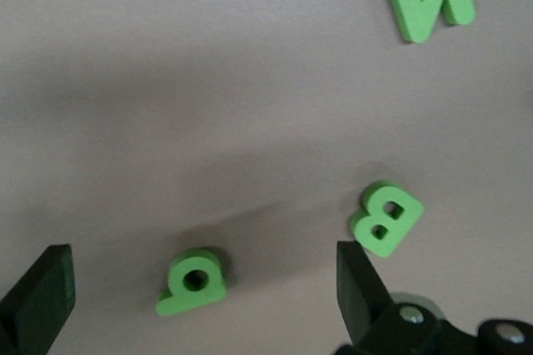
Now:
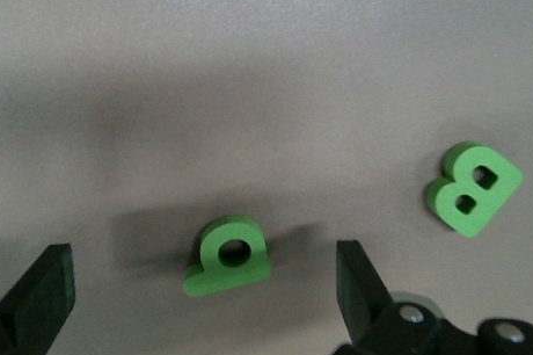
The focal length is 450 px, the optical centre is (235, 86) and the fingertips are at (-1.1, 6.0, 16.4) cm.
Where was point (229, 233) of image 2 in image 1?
[192, 264]
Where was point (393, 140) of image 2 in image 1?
[322, 180]
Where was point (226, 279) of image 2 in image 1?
[190, 300]
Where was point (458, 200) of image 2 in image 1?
[373, 228]
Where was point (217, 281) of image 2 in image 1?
[183, 302]
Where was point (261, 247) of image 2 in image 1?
[217, 276]
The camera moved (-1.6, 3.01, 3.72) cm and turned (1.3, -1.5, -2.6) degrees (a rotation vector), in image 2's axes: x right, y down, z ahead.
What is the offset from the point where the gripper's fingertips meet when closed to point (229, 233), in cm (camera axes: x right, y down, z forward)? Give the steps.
In image 1: (192, 264)
Lens distortion: small
Without the rotation = (192, 264) rotated by (-1.3, 1.5, 2.6) degrees = (195, 274)
Parallax in y = 274 - 233 = 41 px
Pixels from centre = 274 - 86 = 188 px
Depth = (focal length * move down - pixels from centre * move ahead) / parallax = (450 * 3.01 - 188 * 3.72) / 41 = (1354.5 - 699.36) / 41 = 655.14 / 41 = 16.0 cm
Right of the camera = (x - centre x) * depth / focal length = (229 - 235) * 16.0 / 450 = -0.2 cm
Down from the camera = (y - centre y) * depth / focal length = (233 - 86) * 16.0 / 450 = 5.2 cm
From the fingertips = (right, down, depth) - fingertips = (-0.2, 5.2, 16.0) - (-1.1, 6.0, 16.4) = (0.9, -0.8, -0.4) cm
Between the fingers? yes
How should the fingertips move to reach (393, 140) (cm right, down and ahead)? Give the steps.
In image 1: (322, 180)
Lens distortion: small
Without the rotation = (322, 180) rotated by (-1.3, 1.5, 2.6) degrees = (330, 195)
Parallax in x = 330 - 393 = -63 px
Pixels from centre = 330 - 235 = 95 px
Depth = (focal length * move right - pixels from centre * move ahead) / parallax = (450 * (-1.6) - 95 * 3.72) / (-63) = (-720 - 353.4) / (-63) = -1073.4 / (-63) = 17.0 cm
Right of the camera = (x - centre x) * depth / focal length = (393 - 235) * 17.0 / 450 = 6.0 cm
Down from the camera = (y - centre y) * depth / focal length = (140 - 86) * 17.0 / 450 = 2.0 cm
From the fingertips = (right, down, depth) - fingertips = (6.0, 2.0, 17.0) - (-1.1, 6.0, 16.4) = (7.1, -4.0, 0.6) cm
Between the fingers? no
